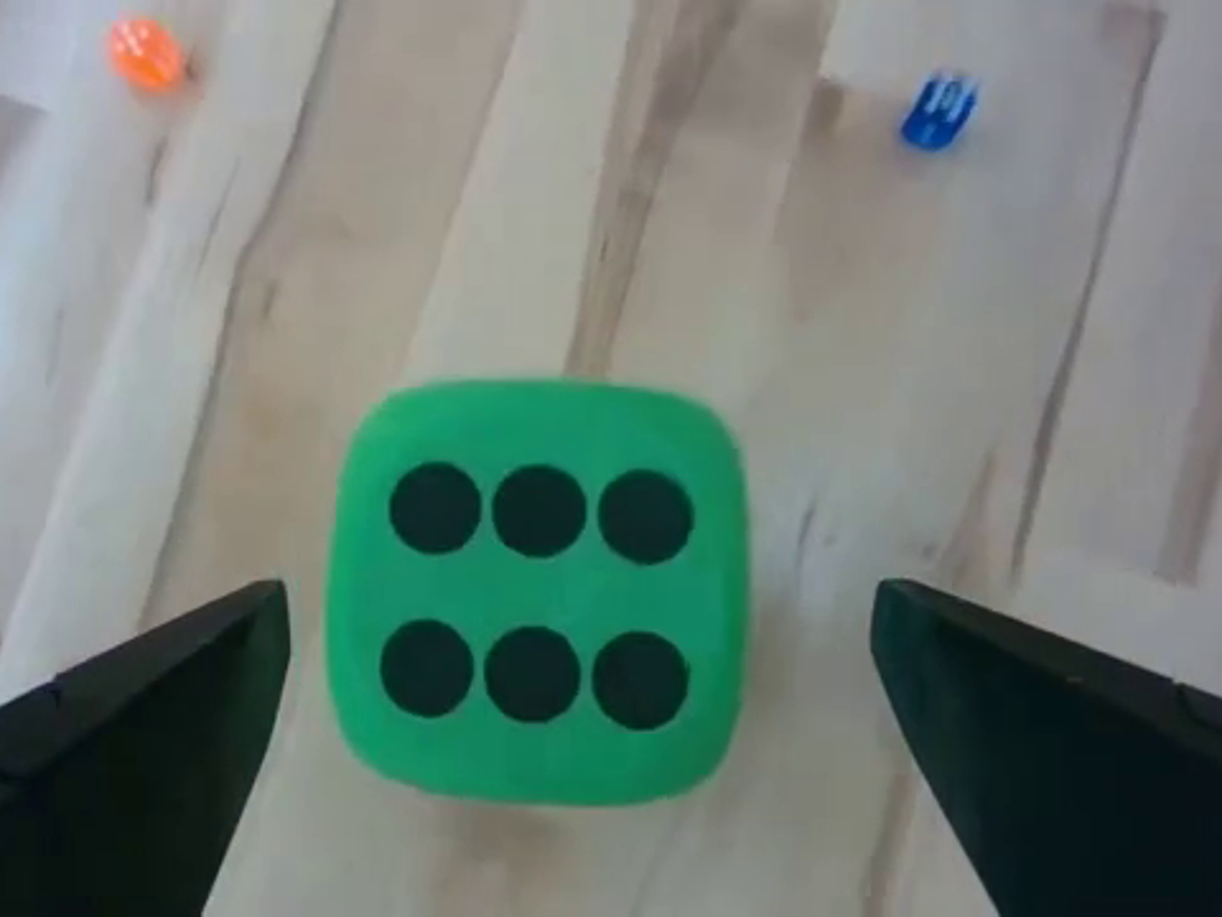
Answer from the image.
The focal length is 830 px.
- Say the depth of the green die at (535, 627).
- Roughly 14.7 cm.
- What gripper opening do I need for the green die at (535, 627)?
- 7.6 cm, roughly.
